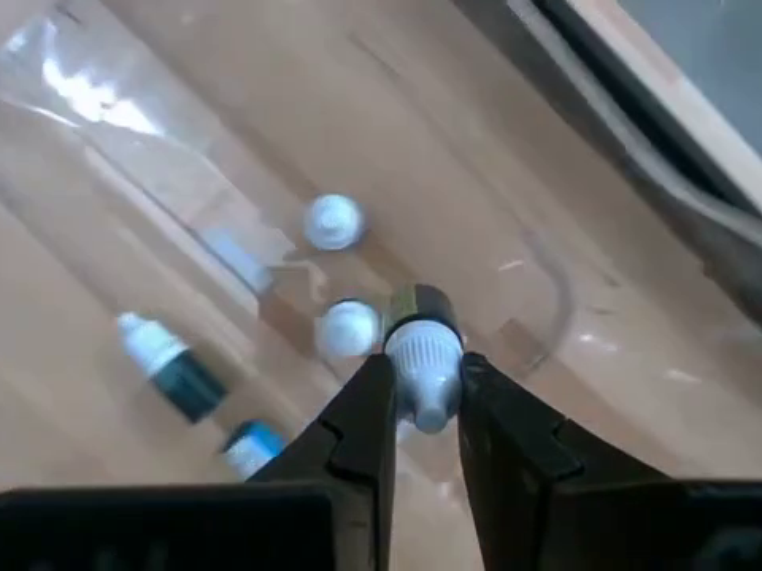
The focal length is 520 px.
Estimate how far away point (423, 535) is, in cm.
20.9
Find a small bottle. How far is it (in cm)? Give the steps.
Position in the image: (161, 356)
Edges: (150, 377), (187, 345)
Apparent span = sqrt((187 - 150)^2 + (377 - 345)^2) = 49 px
Actual span ≈ 1.7 cm
Depth = focal length * actual span / apparent span = 520 * 1.7 / 49 = 18.0 cm
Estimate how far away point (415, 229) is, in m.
0.200
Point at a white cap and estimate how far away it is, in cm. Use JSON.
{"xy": [423, 346], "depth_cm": 10.2}
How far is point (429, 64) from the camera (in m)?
0.195
